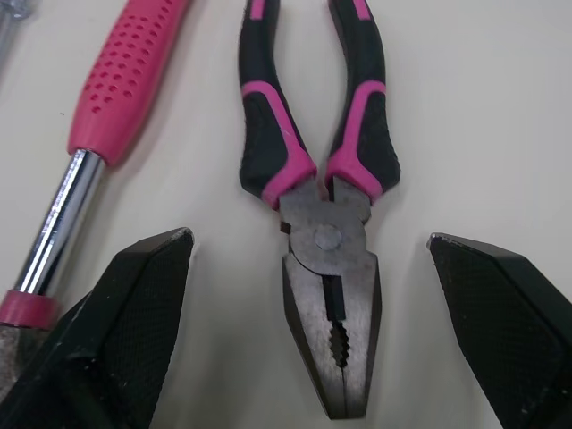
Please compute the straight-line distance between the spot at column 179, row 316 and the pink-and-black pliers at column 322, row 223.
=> 46 mm
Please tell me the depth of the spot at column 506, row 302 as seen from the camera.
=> 68 mm
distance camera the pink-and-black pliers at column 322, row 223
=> 96 mm
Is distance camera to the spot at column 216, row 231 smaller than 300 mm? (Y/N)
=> Y
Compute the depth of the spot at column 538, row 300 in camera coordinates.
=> 62 mm
